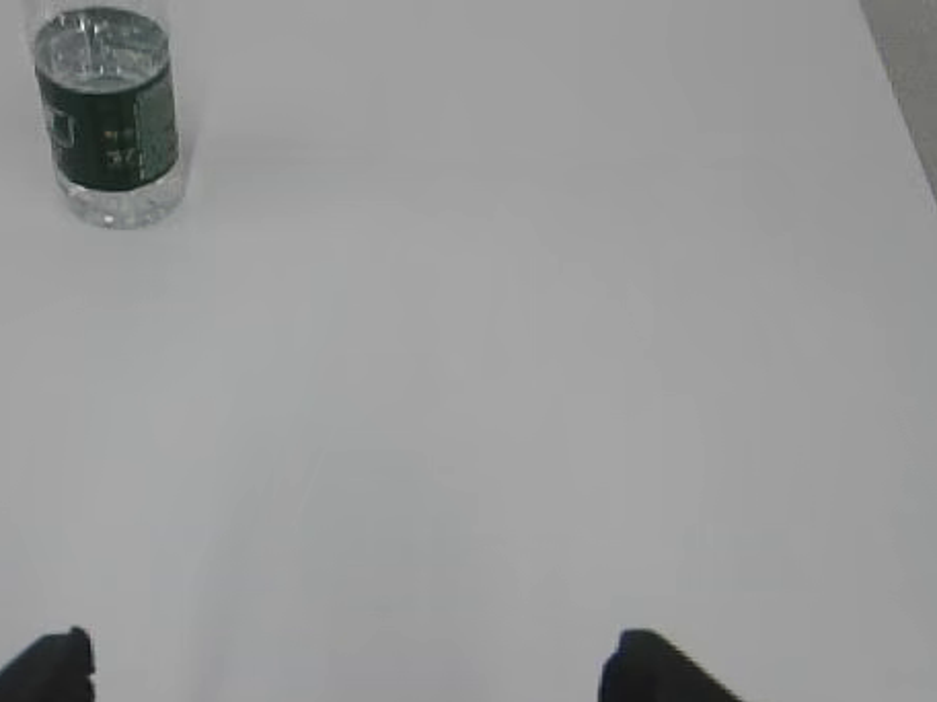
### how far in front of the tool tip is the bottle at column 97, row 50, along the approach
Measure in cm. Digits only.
34.1

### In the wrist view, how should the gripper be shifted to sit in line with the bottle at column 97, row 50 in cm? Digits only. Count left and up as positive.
(9.1, 5.3)

